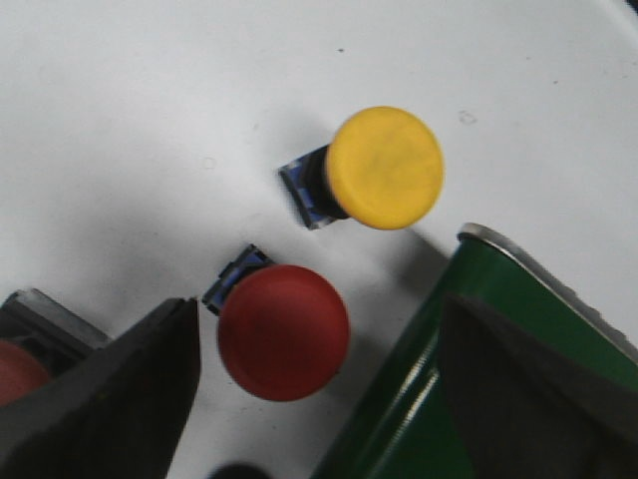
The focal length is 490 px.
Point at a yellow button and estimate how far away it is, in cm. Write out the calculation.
Location: (384, 160)
Edges: (384, 107), (384, 229)
Size in pixels = 229 - 107 = 122 px
Actual size ≈ 3.8 cm
Distance from the camera = focal length * actual size / size in pixels = 490 * 3.8 / 122 = 15.3 cm
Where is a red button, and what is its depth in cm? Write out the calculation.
Location: (284, 328)
Edges: (224, 361), (342, 302)
Size in pixels = sqrt((342 - 224)^2 + (361 - 302)^2) = 132 px
Actual size ≈ 3.8 cm
Distance from the camera = focal length * actual size / size in pixels = 490 * 3.8 / 132 = 14.1 cm
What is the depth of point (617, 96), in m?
0.269
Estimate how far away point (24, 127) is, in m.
0.191
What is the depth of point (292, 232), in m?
0.219
